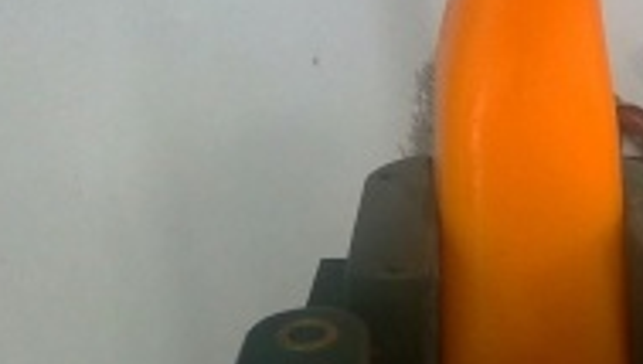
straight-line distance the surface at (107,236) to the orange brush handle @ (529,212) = 5.9 inches
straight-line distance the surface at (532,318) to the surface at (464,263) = 0.4 inches
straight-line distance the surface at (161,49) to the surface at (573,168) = 6.2 inches
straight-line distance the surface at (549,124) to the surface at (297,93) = 5.2 inches
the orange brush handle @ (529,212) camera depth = 2.8 inches
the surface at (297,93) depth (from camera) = 7.8 inches
